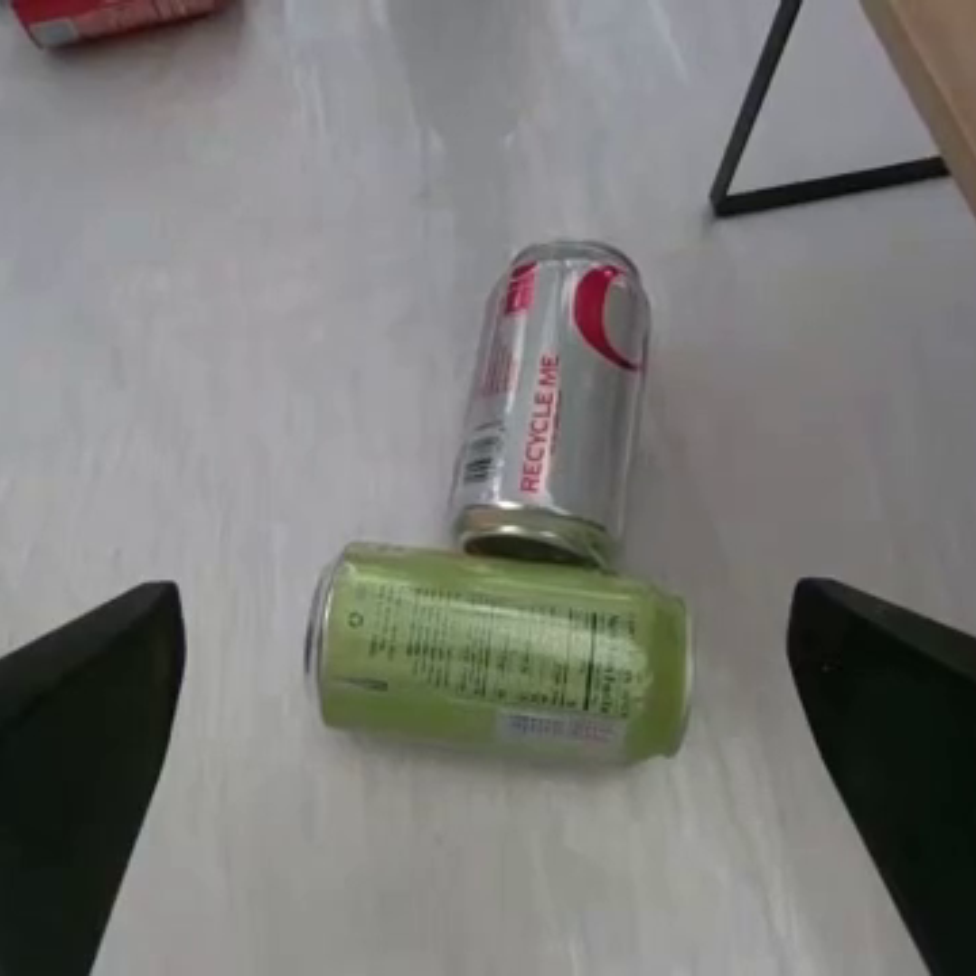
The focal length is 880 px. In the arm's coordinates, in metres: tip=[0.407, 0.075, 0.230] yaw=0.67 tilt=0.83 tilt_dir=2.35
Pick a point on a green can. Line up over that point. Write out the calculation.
Green can: pixel (508, 652)
Where the gripper would land: (515, 825)
Error right in the picture ~ 0.001 m
Error up in the picture ~ 0.045 m
Picture right, in the arm's axes = (cos(yaw), sin(yaw)) = (cos(0.67), sin(0.67)) = (0.784, 0.621)
Picture up, in the arm's axes = (-sin(yaw), cos(yaw)) = (-0.621, 0.784)
Move = error right * picture right + error up * picture up = 0.001 * (0.784, 0.621) + 0.045 * (-0.621, 0.784) = (-0.027, 0.036) m
Goal = tip + move = (0.407, 0.075) + (-0.027, 0.036) = (0.380, 0.111) m
Distance to move = sqrt((-0.027)**2 + 0.036**2) = 0.045 m
Lined up before moving (within 0.02 m)? 0.045 >= 0.02, so no
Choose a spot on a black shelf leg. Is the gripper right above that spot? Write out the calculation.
Black shelf leg: pixel (755, 101)
Where the gripper would land: (515, 825)
Error right in the picture ~ 0.109 m
Error up in the picture ~ 0.262 m
Picture right, in the arm's axes = (cos(yaw), sin(yaw)) = (cos(0.67), sin(0.67)) = (0.784, 0.621)
Picture up, in the arm's axes = (-sin(yaw), cos(yaw)) = (-0.621, 0.784)
Move = error right * picture right + error up * picture up = 0.109 * (0.784, 0.621) + 0.262 * (-0.621, 0.784) = (-0.077, 0.273) m
Goal = tip + move = (0.407, 0.075) + (-0.077, 0.273) = (0.330, 0.348) m
Distance to move = sqrt((-0.077)**2 + 0.273**2) = 0.284 m
Lined up (within 0.02 m)? 0.284 >= 0.02, so no
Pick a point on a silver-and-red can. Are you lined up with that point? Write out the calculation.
Silver-and-red can: pixel (551, 402)
Where the gripper would land: (515, 825)
Error right in the picture ~ 0.020 m
Error up in the picture ~ 0.131 m
Picture right, in the arm's axes = (cos(yaw), sin(yaw)) = (cos(0.67), sin(0.67)) = (0.784, 0.621)
Picture up, in the arm's axes = (-sin(yaw), cos(yaw)) = (-0.621, 0.784)
Move = error right * picture right + error up * picture up = 0.020 * (0.784, 0.621) + 0.131 * (-0.621, 0.784) = (-0.066, 0.115) m
Goal = tip + move = (0.407, 0.075) + (-0.066, 0.115) = (0.341, 0.190) m
Distance to move = sqrt((-0.066)**2 + 0.115**2) = 0.133 m
Lined up (within 0.02 m)? 0.133 >= 0.02, so no
